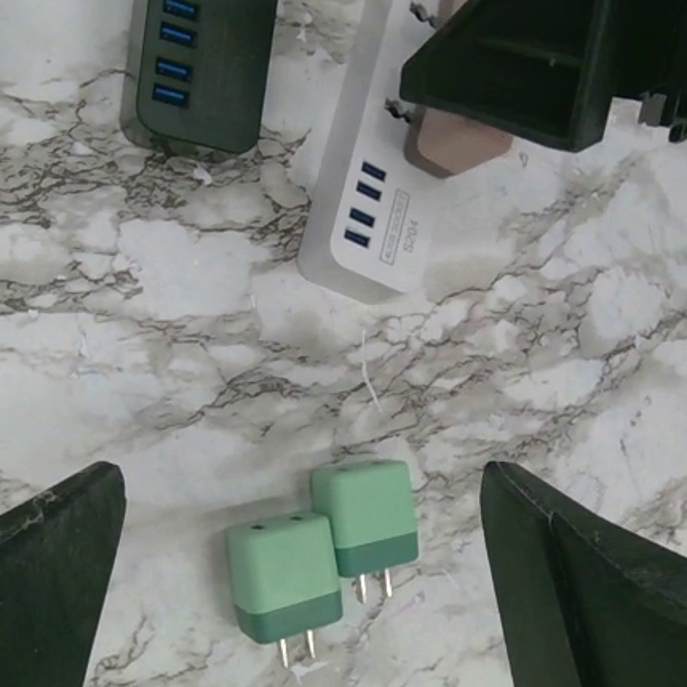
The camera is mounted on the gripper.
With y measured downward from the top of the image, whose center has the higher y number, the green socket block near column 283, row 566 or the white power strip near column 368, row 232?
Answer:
the green socket block
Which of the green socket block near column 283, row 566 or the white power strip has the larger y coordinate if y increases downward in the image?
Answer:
the green socket block
